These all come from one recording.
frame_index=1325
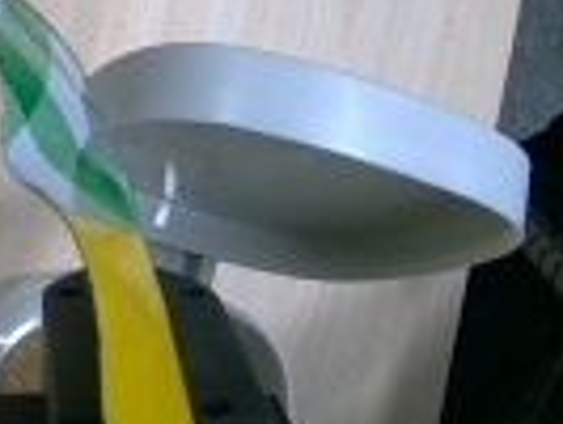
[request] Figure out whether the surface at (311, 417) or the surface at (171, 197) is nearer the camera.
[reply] The surface at (171, 197).
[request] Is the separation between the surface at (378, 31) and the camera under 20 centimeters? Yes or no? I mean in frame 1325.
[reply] No.
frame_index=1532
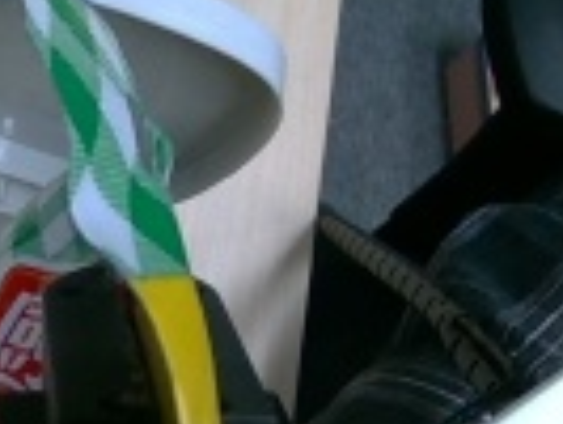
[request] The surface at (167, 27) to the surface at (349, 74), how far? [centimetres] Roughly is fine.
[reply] 116 centimeters.
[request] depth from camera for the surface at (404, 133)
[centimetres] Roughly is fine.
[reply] 134 centimeters.
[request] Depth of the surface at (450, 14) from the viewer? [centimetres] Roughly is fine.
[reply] 144 centimeters.
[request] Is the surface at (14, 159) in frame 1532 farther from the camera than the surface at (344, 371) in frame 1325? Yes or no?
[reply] No.
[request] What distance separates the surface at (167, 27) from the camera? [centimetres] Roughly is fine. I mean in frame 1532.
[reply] 17 centimeters.
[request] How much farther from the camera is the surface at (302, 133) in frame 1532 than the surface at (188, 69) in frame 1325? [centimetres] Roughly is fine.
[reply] 29 centimeters.
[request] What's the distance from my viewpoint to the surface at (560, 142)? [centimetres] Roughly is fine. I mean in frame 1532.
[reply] 53 centimeters.
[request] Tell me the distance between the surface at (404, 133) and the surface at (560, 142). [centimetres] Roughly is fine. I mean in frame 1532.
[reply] 81 centimeters.
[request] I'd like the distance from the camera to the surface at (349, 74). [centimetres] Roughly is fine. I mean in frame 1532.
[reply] 132 centimeters.
